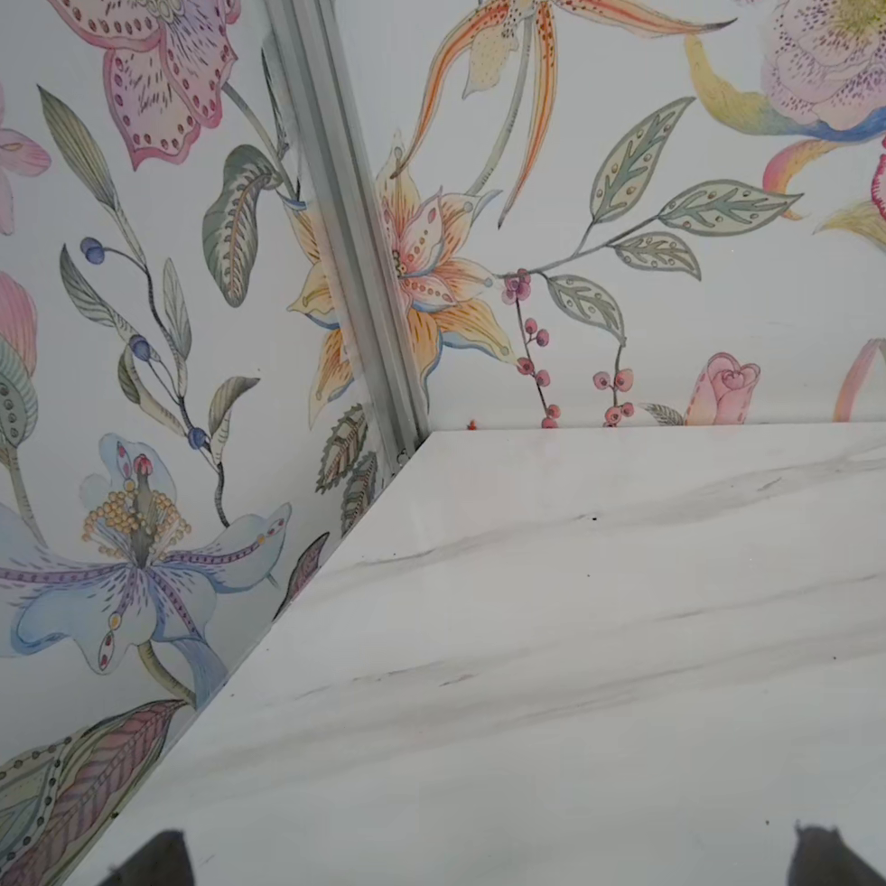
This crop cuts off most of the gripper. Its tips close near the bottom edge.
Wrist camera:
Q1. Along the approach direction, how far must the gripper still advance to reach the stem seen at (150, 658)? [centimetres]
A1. 21.1 centimetres forward.

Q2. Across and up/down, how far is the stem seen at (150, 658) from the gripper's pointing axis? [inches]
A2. Move the gripper 7.6 inches to the left and 5.1 inches down.

